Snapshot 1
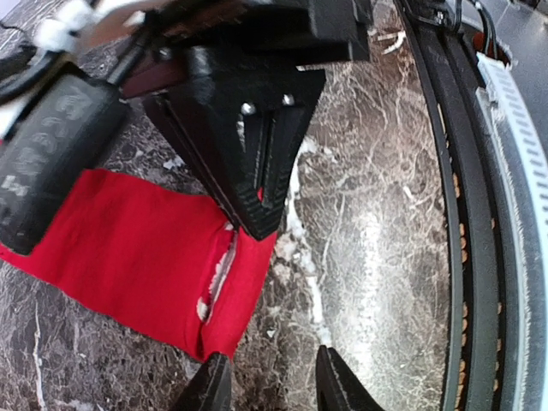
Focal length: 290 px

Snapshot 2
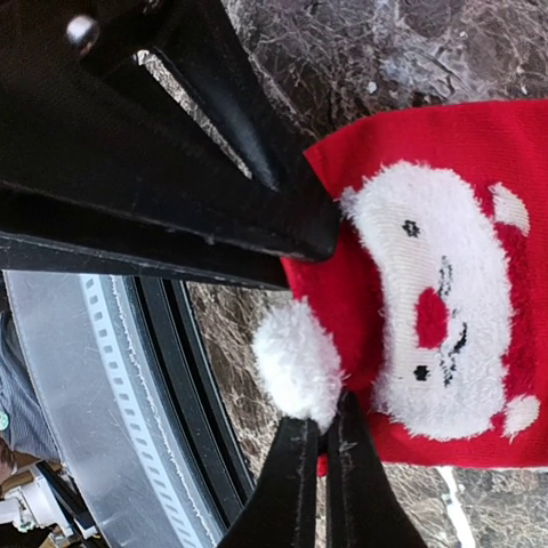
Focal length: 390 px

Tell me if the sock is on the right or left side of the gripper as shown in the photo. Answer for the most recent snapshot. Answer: Right.
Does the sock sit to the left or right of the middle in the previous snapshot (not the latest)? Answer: Left.
